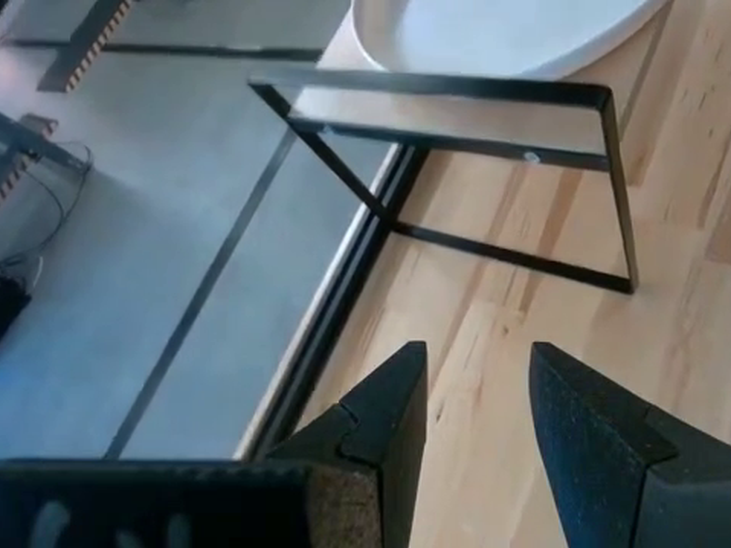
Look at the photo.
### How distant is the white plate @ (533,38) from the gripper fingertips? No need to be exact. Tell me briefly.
Measured at the fingertips, my distance to the white plate @ (533,38) is 0.19 metres.

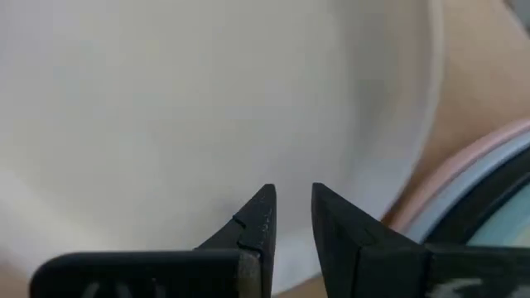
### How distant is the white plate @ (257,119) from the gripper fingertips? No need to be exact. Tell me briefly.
Measured at the fingertips, my distance to the white plate @ (257,119) is 0.04 metres.

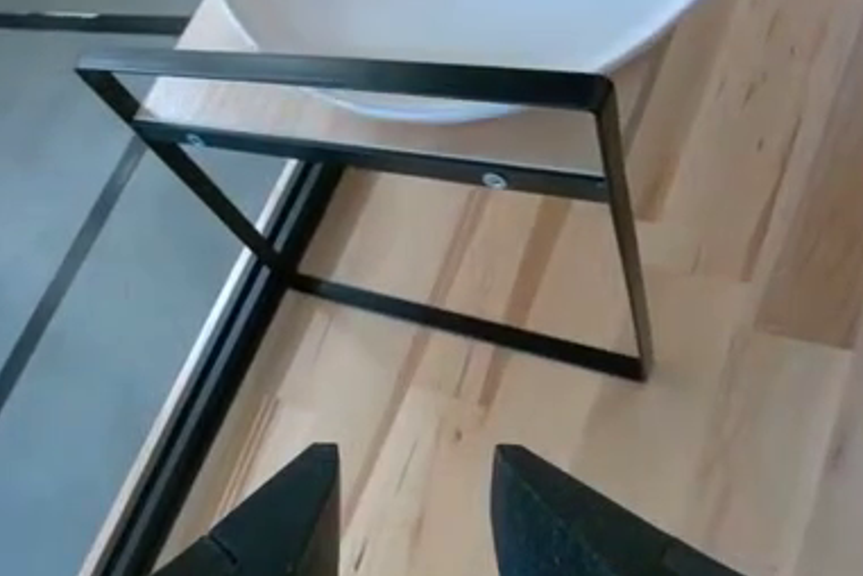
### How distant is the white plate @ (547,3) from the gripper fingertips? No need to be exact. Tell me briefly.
Measured at the fingertips, my distance to the white plate @ (547,3) is 0.19 metres.

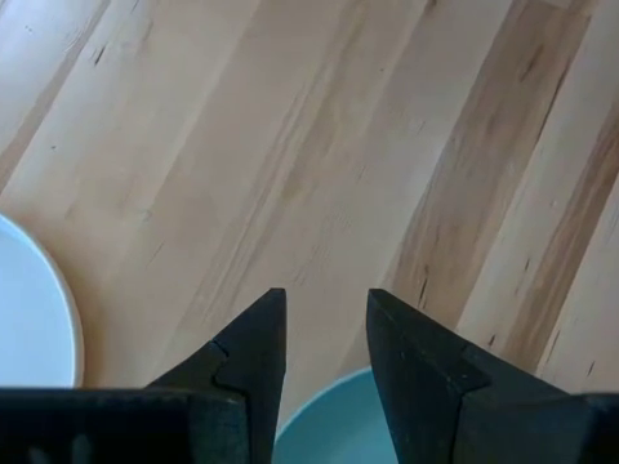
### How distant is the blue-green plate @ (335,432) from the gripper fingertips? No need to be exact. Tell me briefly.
Measured at the fingertips, my distance to the blue-green plate @ (335,432) is 0.13 metres.

